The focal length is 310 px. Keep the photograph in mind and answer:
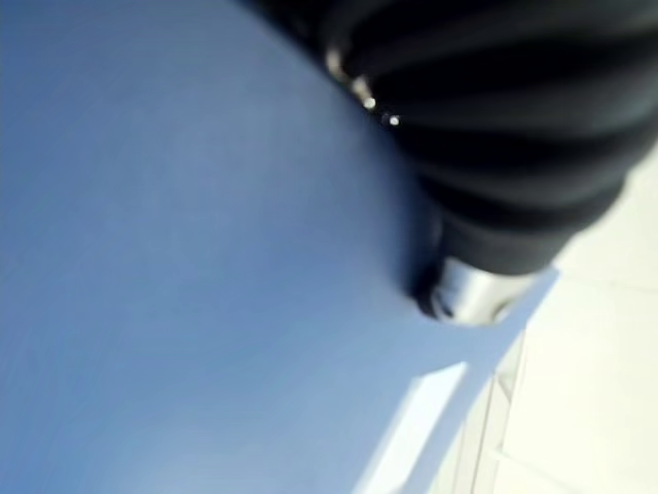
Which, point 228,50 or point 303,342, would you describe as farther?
point 303,342

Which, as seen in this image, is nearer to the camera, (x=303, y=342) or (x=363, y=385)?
(x=303, y=342)

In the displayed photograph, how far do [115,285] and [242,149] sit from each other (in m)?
0.040

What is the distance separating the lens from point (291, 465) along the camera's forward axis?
16.0cm

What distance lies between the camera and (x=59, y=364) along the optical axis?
2.70 inches

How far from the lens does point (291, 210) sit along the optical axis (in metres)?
0.085

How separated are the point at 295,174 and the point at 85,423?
10.1cm

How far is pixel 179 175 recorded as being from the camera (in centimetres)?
6.8

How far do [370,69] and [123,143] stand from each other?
6.9 cm

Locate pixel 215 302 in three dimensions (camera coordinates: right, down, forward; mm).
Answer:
(-31, 12, 80)

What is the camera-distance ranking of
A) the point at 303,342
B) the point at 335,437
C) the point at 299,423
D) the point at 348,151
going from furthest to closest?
the point at 335,437
the point at 299,423
the point at 303,342
the point at 348,151

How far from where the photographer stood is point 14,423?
0.084 metres

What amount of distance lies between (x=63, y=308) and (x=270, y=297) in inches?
1.97

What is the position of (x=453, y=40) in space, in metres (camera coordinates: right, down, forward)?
(0.027, -0.050, 0.073)

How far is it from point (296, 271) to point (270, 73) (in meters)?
0.050

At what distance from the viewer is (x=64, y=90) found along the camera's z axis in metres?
0.071

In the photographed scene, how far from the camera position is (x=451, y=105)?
0.082 m

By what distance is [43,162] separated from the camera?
0.073m

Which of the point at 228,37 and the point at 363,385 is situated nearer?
the point at 228,37

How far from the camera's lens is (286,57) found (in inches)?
2.76

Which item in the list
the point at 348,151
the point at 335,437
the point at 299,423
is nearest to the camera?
the point at 348,151

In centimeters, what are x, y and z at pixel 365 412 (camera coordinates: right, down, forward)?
(1.5, 8.4, 16.4)
